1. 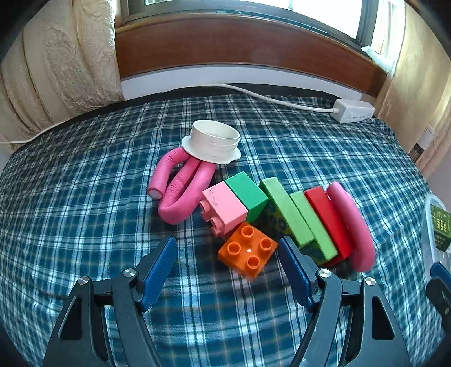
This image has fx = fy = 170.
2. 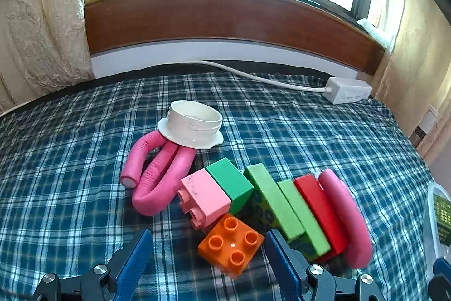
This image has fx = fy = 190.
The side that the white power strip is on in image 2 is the right.
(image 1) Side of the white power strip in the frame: right.
